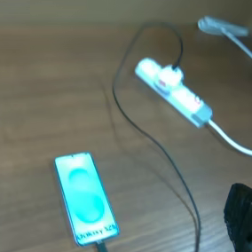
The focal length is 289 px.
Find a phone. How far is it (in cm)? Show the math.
Position in the image: (86, 190)
Edges: (64, 204), (105, 191)
Size in pixels = sqrt((105 - 64)^2 + (204 - 191)^2) = 43 px
Actual size ≈ 7.0 cm
Distance = focal length * actual size / size in pixels = 289 * 7.0 / 43 = 47.0 cm
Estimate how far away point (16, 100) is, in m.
0.563
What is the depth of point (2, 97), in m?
0.561
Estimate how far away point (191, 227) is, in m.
0.485
